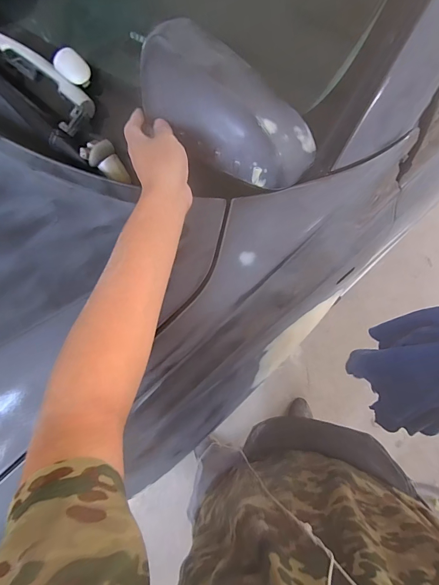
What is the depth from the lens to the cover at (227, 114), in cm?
41.2
